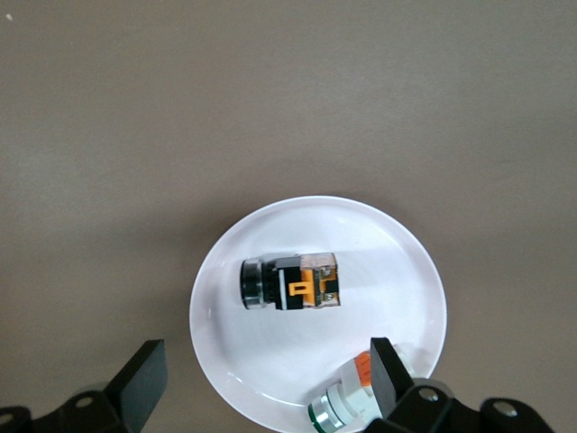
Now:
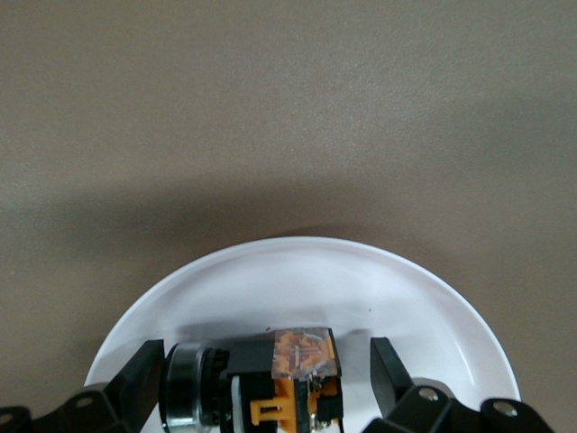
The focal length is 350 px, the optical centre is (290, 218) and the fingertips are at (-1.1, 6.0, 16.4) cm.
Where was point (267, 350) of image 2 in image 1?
[297, 259]
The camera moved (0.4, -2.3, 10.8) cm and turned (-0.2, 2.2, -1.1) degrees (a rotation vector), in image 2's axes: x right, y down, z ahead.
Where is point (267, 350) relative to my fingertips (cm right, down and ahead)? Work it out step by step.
Match in image 1: (297, 259)
Lens distortion: small
With the camera's turn undone = (297, 259) rotated by (0.2, -2.2, 1.1) degrees = (283, 258)
Parallax in y = 258 − 350 = -92 px
Pixels from centre = 258 − 218 = 40 px
Depth = (focal length × move down − pixels from centre × move ahead) ÷ parallax = (350 × (-2.3) − 40 × 10.8) ÷ (-92) = (-805 − 432) ÷ (-92) = -1237 ÷ (-92) = 13.4 cm
Right of the camera = (x − centre x) × depth ÷ focal length = (267 − 290) × 13.4 ÷ 350 = -0.9 cm
Down from the camera = (y − centre y) × depth ÷ focal length = (350 − 218) × 13.4 ÷ 350 = 5.1 cm
Offset = (right, down, depth) − fingertips = (-0.9, 5.1, 13.4) − (-1.1, 6.0, 16.4) = (0.2, -0.9, -3.0) cm
Would closing now pinch that exact spot? maybe
